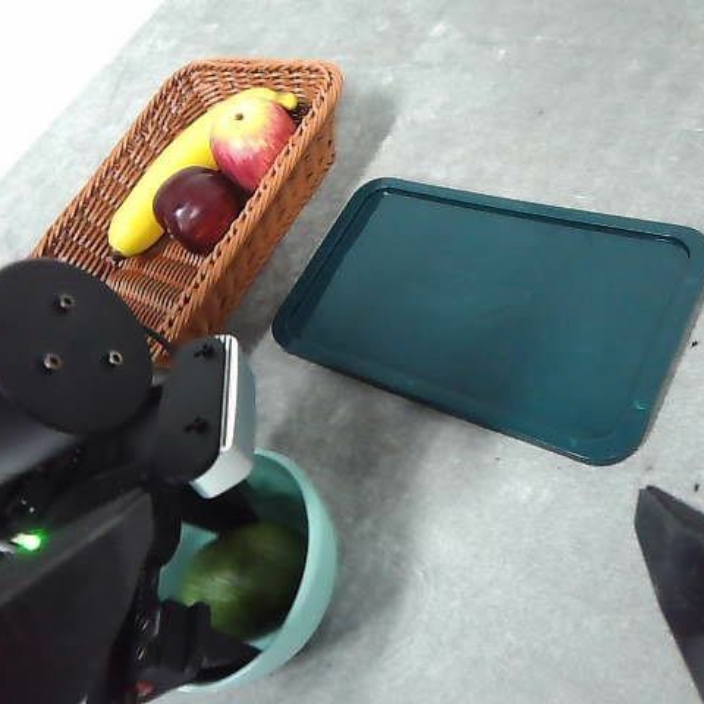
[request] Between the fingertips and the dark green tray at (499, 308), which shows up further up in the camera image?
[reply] the dark green tray at (499, 308)
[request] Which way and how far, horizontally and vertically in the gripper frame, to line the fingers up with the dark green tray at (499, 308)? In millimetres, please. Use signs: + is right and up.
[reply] [69, -58]
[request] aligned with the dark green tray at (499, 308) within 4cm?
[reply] no
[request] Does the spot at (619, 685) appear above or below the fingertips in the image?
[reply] below
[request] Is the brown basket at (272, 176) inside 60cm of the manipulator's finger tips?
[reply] yes
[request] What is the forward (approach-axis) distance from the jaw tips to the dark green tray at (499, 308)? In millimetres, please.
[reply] 304
